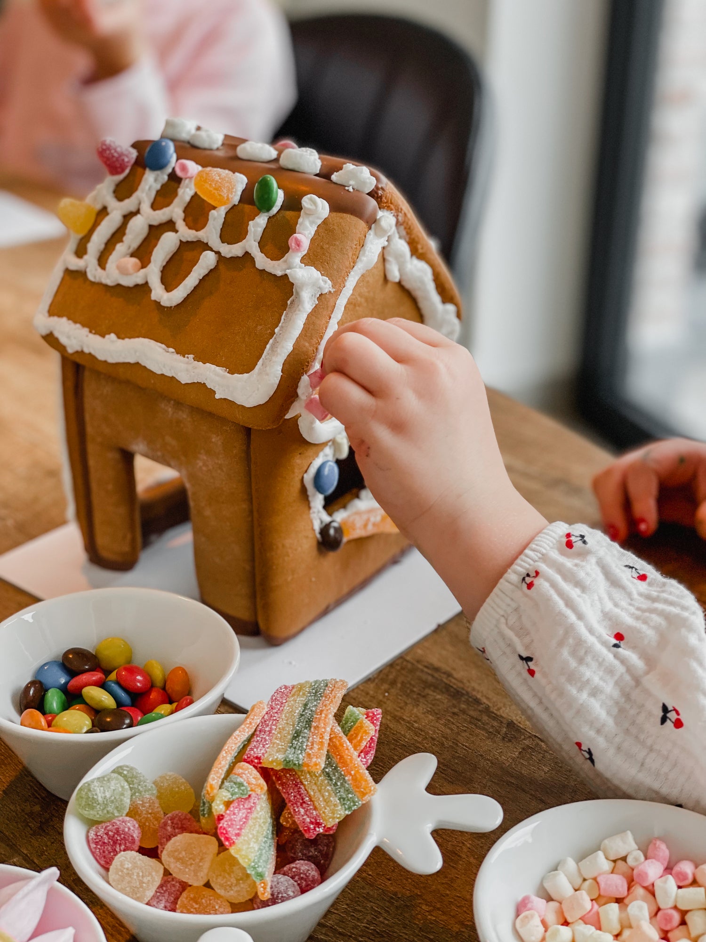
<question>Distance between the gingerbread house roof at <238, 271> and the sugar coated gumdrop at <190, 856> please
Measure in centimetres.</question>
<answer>24.5</answer>
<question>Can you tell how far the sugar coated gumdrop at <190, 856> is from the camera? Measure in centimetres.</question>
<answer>49.5</answer>
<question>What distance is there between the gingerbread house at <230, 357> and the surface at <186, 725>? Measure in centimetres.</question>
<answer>15.6</answer>
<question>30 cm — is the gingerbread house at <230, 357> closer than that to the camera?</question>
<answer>no</answer>
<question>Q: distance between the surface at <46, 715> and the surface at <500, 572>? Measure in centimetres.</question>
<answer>18.8</answer>
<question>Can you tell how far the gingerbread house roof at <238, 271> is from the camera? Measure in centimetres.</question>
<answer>60.8</answer>
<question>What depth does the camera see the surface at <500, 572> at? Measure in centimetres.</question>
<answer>57.1</answer>
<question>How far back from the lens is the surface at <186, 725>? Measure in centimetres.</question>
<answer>52.8</answer>
